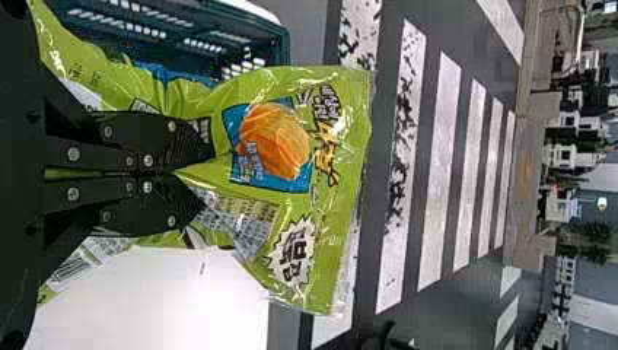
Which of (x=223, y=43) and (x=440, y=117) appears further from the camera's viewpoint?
(x=440, y=117)

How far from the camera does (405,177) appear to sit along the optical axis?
8.455ft

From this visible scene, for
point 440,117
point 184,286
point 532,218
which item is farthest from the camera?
point 532,218

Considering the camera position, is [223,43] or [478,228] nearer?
[223,43]

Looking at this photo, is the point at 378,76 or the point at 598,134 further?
the point at 598,134

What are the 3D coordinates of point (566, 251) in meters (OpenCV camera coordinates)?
(8.931, 2.716, 10.873)

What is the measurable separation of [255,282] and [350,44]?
66.67 inches

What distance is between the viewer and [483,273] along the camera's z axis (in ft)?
14.914

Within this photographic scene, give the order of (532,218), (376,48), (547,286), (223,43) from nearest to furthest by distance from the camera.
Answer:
(223,43) < (376,48) < (532,218) < (547,286)

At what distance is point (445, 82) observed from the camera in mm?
3000

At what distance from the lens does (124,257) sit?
1.338 ft

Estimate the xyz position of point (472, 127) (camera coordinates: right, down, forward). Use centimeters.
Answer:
(192.4, -54.0, 369.6)

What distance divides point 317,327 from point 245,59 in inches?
72.45

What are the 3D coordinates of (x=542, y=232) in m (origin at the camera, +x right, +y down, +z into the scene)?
(5.488, 1.390, 7.352)

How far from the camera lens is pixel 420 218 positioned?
2.844m

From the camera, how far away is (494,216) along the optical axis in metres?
4.801

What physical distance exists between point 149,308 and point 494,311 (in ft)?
20.613

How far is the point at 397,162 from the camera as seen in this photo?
96.47 inches

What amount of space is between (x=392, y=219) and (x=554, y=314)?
38.956ft

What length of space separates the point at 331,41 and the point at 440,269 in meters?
2.659

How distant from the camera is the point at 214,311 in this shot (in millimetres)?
512

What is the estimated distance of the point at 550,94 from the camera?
5.193m

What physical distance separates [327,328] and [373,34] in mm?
1924
